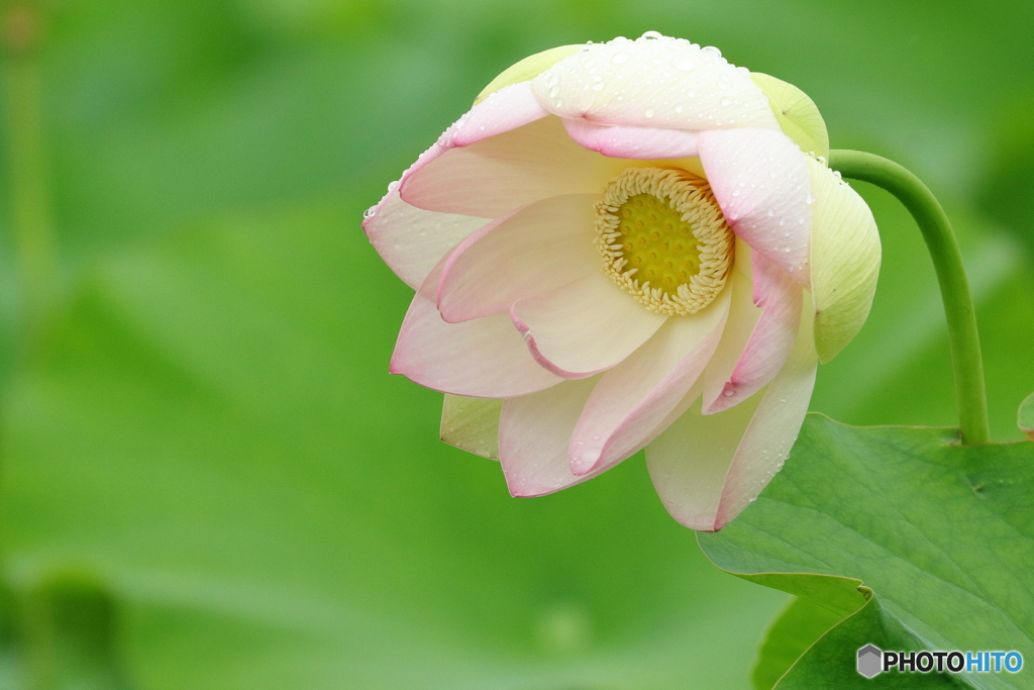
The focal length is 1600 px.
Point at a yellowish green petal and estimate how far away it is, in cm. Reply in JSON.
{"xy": [841, 261], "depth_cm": 49.9}
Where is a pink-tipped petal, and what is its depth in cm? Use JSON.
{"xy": [653, 86], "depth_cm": 50.4}
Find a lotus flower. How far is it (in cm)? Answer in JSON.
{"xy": [629, 272], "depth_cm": 56.6}
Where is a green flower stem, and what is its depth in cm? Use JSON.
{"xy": [945, 278], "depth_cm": 54.2}
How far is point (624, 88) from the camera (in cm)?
50.3
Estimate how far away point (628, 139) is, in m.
0.497
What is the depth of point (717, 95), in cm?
50.4
